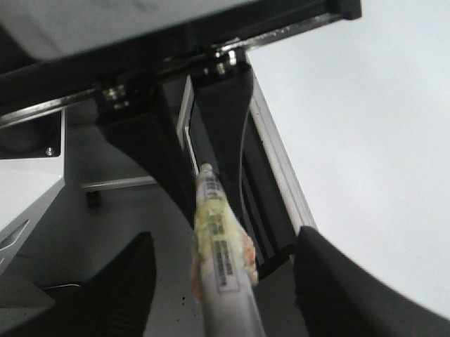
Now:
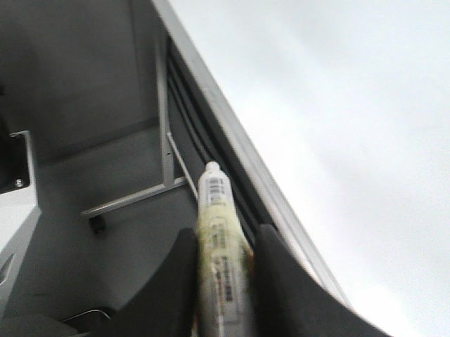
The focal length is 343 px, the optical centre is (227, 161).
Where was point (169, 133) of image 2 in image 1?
[186, 127]
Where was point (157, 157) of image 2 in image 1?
hidden
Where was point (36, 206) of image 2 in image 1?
[61, 178]
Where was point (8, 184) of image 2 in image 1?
[39, 149]
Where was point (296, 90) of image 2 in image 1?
[345, 123]
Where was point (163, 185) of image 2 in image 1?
hidden
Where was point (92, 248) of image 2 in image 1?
[84, 221]
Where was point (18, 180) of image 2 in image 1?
[49, 149]
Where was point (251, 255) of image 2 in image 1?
on the gripper
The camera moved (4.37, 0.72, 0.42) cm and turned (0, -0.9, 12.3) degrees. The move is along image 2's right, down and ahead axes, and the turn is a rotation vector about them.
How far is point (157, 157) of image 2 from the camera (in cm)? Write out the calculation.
Match in image 1: hidden, so can't triangulate
Depth by eye: about 131.0 cm
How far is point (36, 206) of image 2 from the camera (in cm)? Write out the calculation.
Match in image 1: (61, 178)
Lens distortion: small
Corrected for the turn = (61, 178) rotated by (0, 0.9, -12.3) degrees = (75, 212)
Parallax in x = 75 - 36 = 39 px
Pixels from centre = 75 - 227 = -152 px
Depth = (focal length * move right - pixels from centre * move ahead) / parallax = (343 * 4.37 - (-152) * 0.42) / 39 = (1498.91 - (-63.84)) / 39 = 1562.75 / 39 = 40.1 cm
